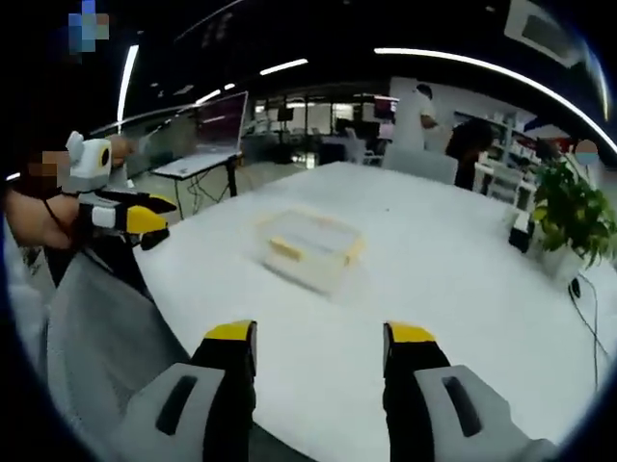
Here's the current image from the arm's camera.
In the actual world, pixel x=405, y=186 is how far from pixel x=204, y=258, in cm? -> About 80.8 cm, straight-line.
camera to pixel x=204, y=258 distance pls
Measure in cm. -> I'd say 38.4 cm.
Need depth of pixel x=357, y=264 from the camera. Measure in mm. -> I'd estimate 373 mm.
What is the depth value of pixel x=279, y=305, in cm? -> About 28.9 cm from the camera.
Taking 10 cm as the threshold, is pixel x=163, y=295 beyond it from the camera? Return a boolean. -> true
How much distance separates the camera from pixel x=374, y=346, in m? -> That's 0.227 m.
